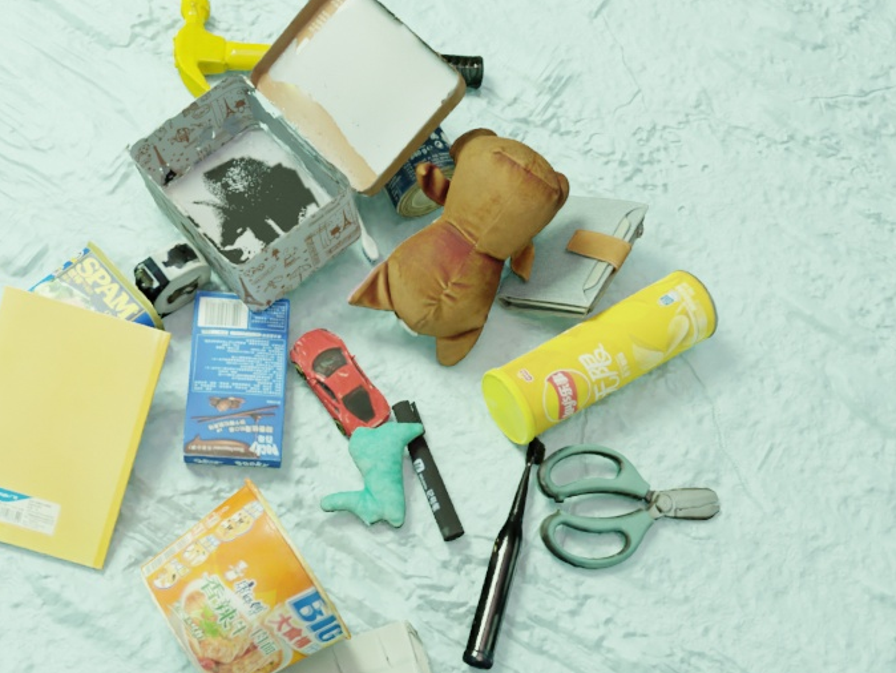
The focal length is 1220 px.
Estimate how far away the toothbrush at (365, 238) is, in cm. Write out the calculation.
Opposite edges: (296, 121), (370, 265)
Real size parallel to the image plane: about 14.9 cm
Apparent size = sqrt((370 - 296)^2 + (265 - 121)^2) = 162 px
Distance from the camera = focal length * real size / apparent size = 1220 * 14.9 / 162 = 112.2 cm
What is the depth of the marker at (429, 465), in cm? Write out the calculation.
Opposite edges: (400, 401), (455, 540)
Real size parallel to the image plane: about 13.0 cm
Apparent size = sqrt((455 - 400)^2 + (540 - 401)^2) = 149 px
Distance from the camera = focal length * real size / apparent size = 1220 * 13.0 / 149 = 106.4 cm
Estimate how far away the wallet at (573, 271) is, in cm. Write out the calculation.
Opposite edges: (497, 299), (647, 206)
Real size parallel to the image plane: about 16.0 cm
Apparent size = sqrt((647 - 497)^2 + (299 - 206)^2) = 176 px
Distance from the camera = focal length * real size / apparent size = 1220 * 16.0 / 176 = 110.9 cm
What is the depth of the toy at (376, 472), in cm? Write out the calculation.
Opposite edges: (391, 421), (368, 525)
Real size parallel to the image plane: about 9.1 cm
Apparent size = sqrt((391 - 368)^2 + (525 - 421)^2) = 107 px
Distance from the camera = focal length * real size / apparent size = 1220 * 9.1 / 107 = 103.8 cm
